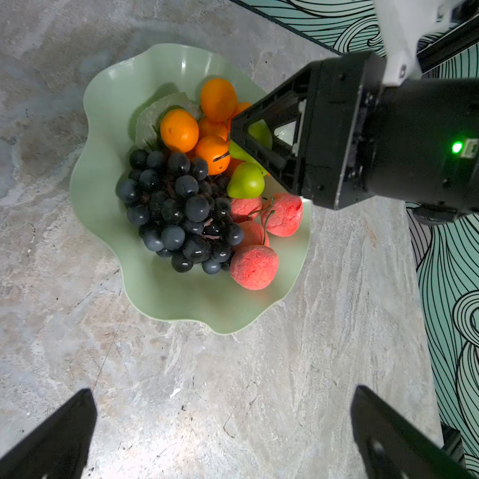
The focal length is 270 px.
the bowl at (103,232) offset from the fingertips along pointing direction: 10 cm
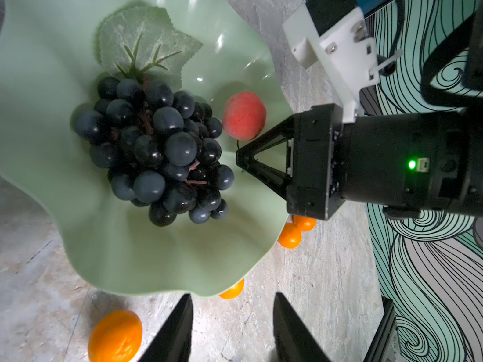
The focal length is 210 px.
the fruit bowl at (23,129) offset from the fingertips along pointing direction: 4 cm
